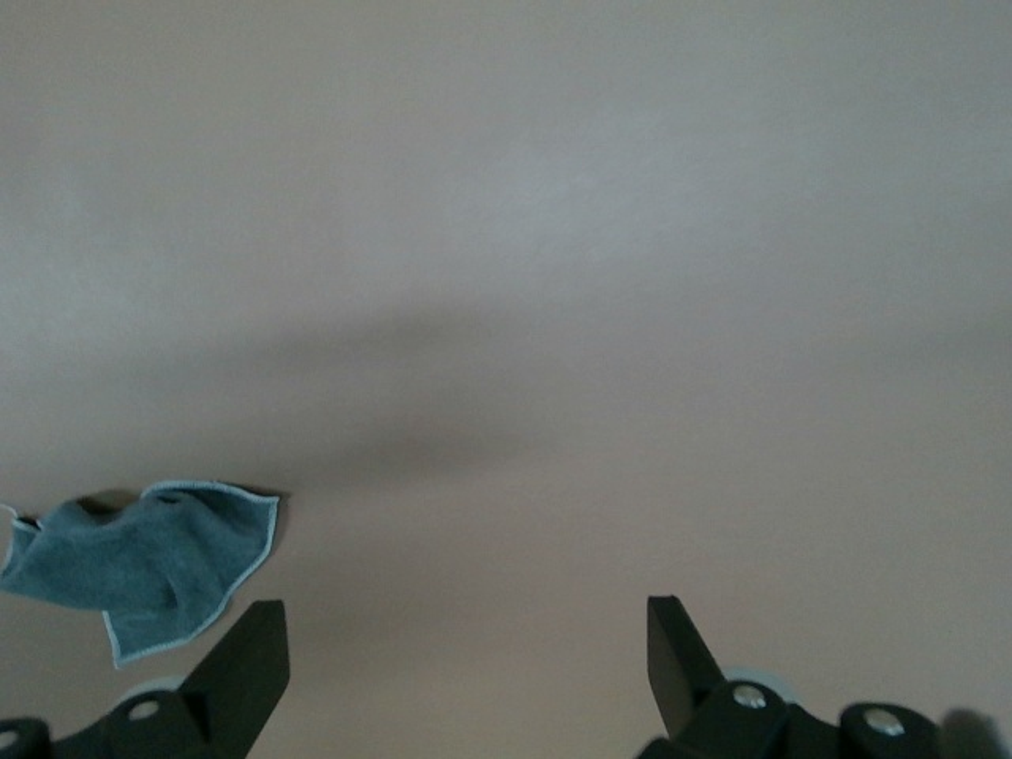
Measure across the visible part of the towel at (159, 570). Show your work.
Physical size ≈ 19.7 cm
Endpoints: (35, 597), (270, 547)
Size in the image = √((270 - 35)² + (597 - 547)²) = 240 px
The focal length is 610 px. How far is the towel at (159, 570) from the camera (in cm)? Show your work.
Distance from the camera = focal length · physical size / size in the image = 610 · 19.7 / 240 = 50.1 cm
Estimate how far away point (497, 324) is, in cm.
50.3
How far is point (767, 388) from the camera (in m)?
0.520
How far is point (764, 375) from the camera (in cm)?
51.8
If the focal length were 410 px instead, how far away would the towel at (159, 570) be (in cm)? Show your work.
Distance from the camera = focal length · physical size / size in the image = 410 · 19.7 / 240 = 33.7 cm
